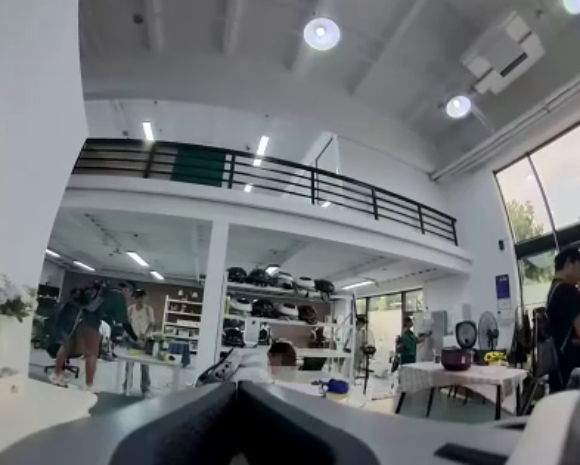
Quick one: depth of the mezzanine at (257, 171), in cm? Roughly is fine.

360

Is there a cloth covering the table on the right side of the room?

Yes, there is.

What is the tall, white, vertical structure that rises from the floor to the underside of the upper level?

A support column

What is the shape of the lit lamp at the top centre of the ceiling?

Round

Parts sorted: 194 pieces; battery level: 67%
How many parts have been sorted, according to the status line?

194 pieces

